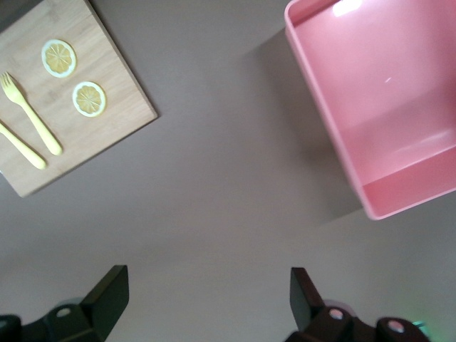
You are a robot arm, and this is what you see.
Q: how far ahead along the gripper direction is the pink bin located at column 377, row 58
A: approx. 29 cm
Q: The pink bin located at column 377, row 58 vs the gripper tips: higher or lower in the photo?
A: higher
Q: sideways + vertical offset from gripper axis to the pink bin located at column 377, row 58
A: right 25 cm, up 21 cm
